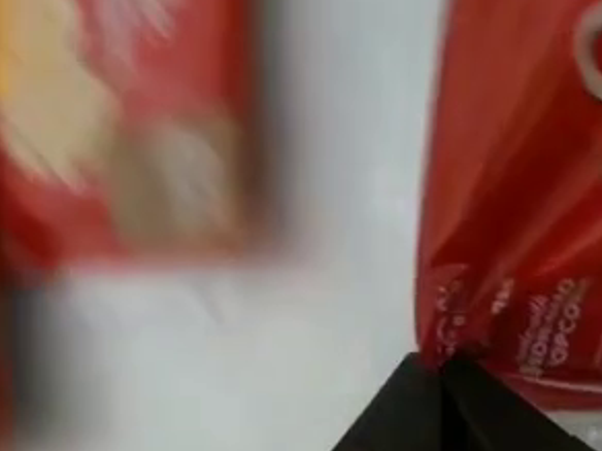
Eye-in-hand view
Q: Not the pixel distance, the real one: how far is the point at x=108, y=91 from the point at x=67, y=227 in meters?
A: roughly 0.035 meters
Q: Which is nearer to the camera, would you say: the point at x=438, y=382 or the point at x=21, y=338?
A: The point at x=438, y=382 is closer.
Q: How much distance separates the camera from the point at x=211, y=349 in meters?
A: Close to 0.159 meters.
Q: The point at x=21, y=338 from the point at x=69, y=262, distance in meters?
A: ~0.033 meters
